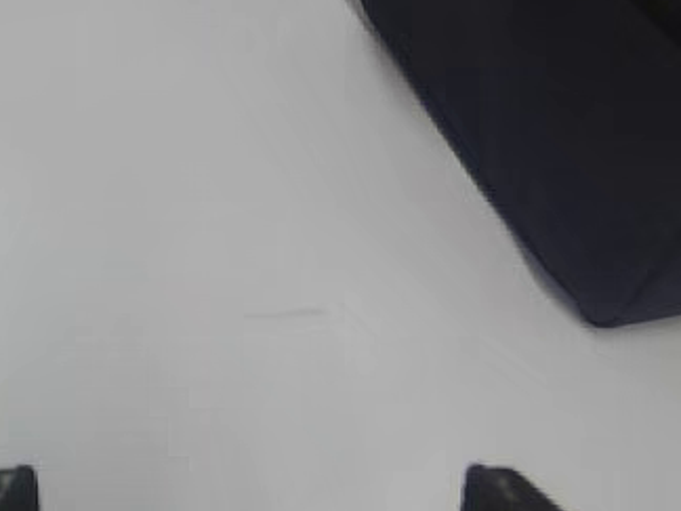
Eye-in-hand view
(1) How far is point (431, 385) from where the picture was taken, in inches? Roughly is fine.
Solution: Around 17 inches
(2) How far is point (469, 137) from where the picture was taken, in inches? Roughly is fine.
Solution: Around 20 inches
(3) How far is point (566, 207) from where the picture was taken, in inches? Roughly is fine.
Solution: Around 18 inches
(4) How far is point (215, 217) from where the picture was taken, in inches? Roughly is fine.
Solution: Around 20 inches
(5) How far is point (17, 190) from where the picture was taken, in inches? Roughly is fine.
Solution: Around 20 inches
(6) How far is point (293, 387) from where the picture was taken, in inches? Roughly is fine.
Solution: Around 17 inches
